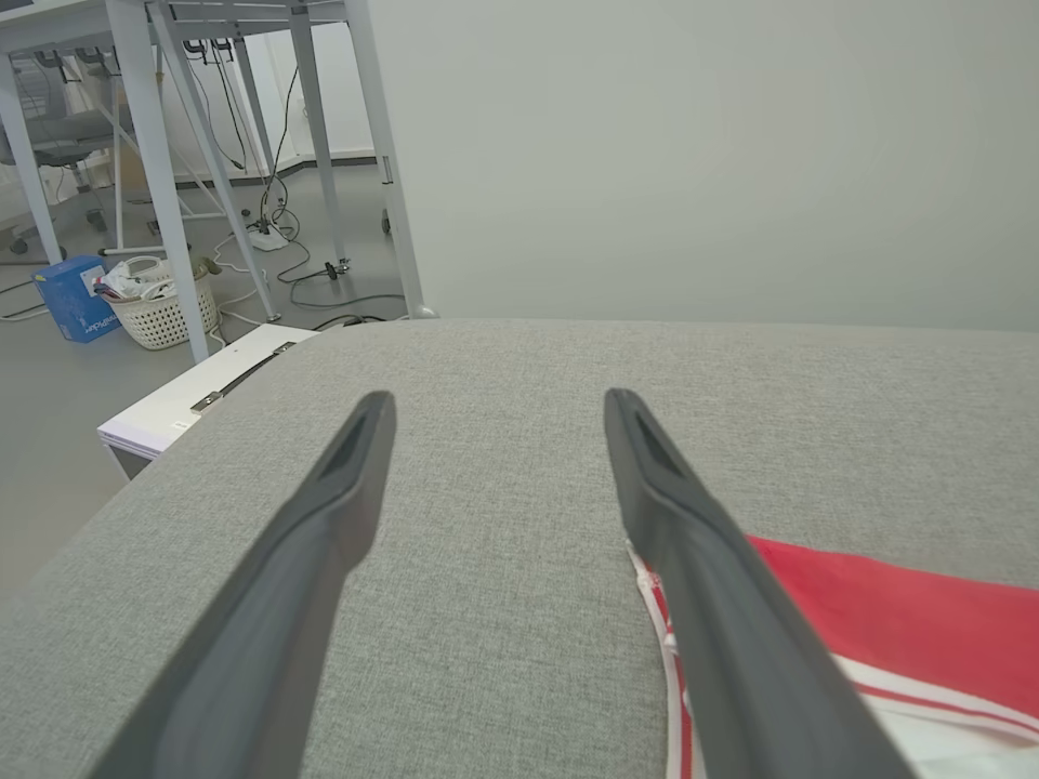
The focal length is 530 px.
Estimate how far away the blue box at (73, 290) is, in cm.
143.9
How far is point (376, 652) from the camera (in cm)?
22.1
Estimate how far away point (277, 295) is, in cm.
161.7
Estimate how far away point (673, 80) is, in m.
0.524
